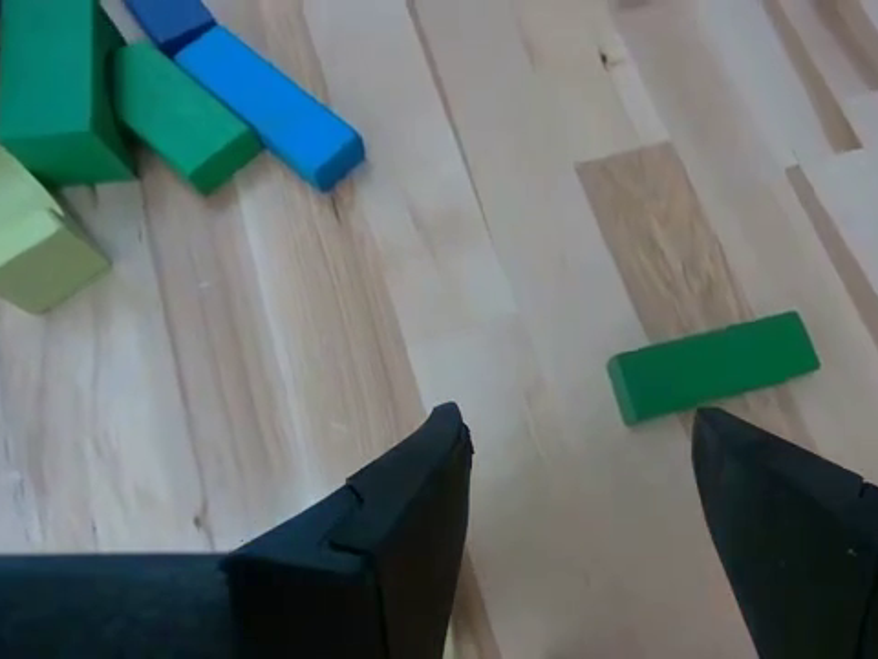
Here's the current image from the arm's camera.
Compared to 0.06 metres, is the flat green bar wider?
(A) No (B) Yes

A

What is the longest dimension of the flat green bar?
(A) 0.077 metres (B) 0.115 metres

A

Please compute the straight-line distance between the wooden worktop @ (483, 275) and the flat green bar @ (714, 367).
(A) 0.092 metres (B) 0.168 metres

A

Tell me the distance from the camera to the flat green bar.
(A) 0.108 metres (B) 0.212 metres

B

